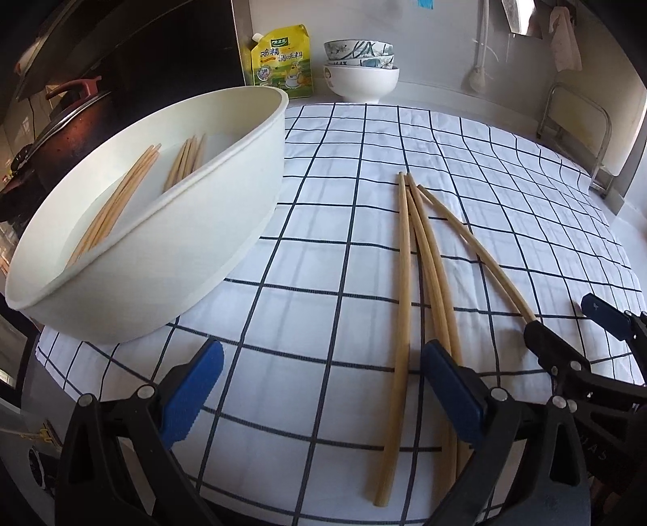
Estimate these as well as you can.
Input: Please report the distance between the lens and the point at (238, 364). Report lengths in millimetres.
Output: 114 millimetres.
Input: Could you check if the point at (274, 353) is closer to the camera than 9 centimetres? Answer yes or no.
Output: No.
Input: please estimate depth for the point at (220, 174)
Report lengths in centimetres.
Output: 8.9 centimetres.
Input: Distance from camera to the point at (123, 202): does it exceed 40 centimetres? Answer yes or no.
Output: No.
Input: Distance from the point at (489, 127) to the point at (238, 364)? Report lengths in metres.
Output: 0.413 metres.
